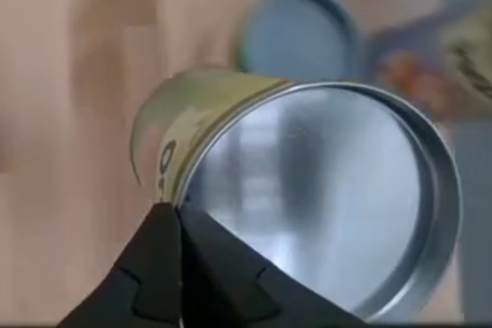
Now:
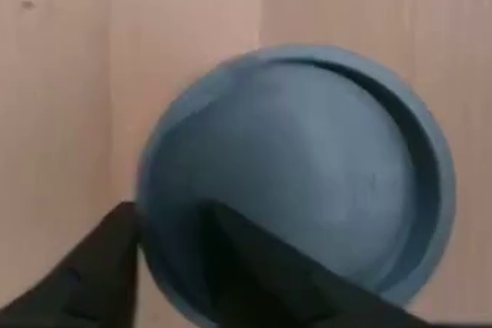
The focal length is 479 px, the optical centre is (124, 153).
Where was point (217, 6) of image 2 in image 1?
out of view
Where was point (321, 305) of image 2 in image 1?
on the gripper
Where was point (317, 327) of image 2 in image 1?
on the gripper
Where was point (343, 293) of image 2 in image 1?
on the gripper
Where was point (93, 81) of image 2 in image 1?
out of view
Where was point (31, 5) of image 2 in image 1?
out of view
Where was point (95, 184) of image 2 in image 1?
out of view
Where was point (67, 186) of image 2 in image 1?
out of view
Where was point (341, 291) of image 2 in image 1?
on the gripper
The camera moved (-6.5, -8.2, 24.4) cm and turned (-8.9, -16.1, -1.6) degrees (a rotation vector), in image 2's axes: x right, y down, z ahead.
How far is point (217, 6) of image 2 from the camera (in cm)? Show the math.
In image 1: out of view, so can't triangulate
Estimated depth ≈ 14.4 cm
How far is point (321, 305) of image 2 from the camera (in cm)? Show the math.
In image 1: it moves with the camera, so can't triangulate
Estimated depth ≈ 6.3 cm
